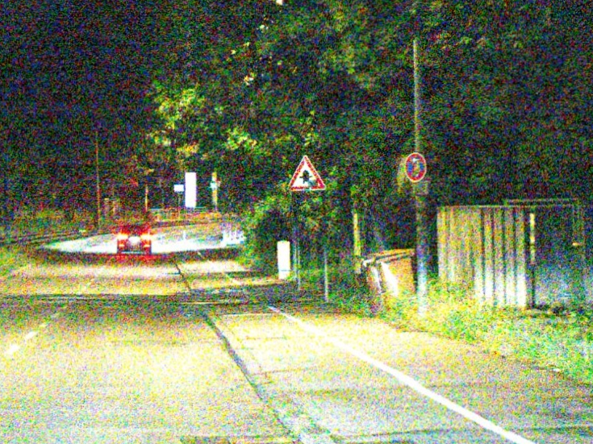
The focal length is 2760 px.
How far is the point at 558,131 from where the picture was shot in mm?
50680

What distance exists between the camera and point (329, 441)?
20420mm

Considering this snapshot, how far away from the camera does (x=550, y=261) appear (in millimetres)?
36531

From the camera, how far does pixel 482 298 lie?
1526 inches

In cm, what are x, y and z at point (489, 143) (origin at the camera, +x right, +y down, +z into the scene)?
(402, -164, 5820)

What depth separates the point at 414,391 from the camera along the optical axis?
25.1 meters

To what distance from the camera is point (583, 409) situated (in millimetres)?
21794

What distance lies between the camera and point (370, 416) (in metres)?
21.9

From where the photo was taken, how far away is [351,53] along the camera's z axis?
165 ft

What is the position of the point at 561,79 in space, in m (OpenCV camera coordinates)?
(4.83, -2.59, 51.14)

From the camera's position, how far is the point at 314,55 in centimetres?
5479

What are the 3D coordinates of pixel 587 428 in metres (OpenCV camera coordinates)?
(2.09, 1.48, 20.07)
